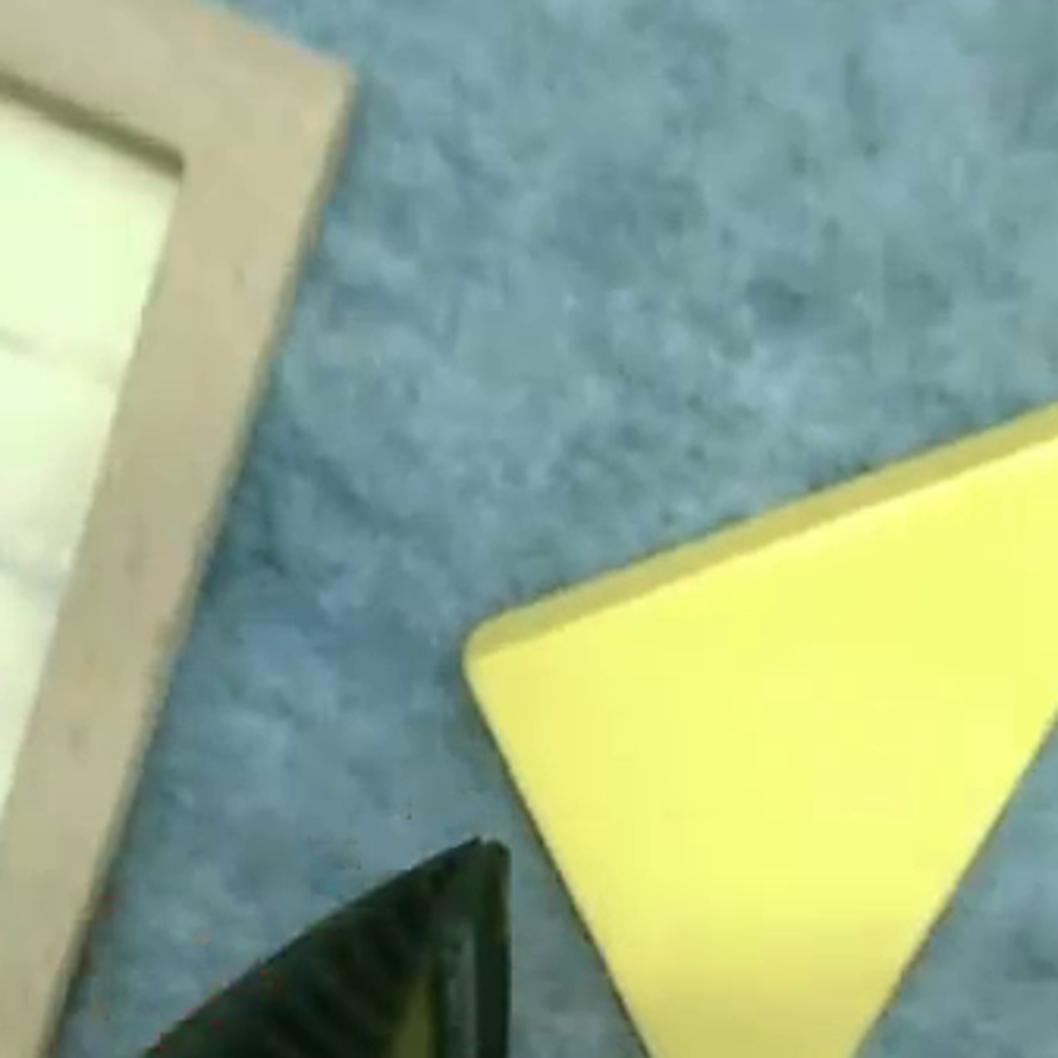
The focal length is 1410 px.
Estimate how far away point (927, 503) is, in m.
0.115
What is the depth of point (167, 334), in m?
0.111
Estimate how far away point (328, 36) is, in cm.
10.9
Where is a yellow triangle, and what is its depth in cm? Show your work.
Location: (767, 729)
Endpoints: (626, 569), (1006, 796)
Span in pixels = sqrt((1006 - 626)**2 + (796 - 569)**2) = 443 px
Real span ~ 3.9 cm
Depth = focal length * real span / span in pixels = 1410 * 3.9 / 443 = 12.4 cm
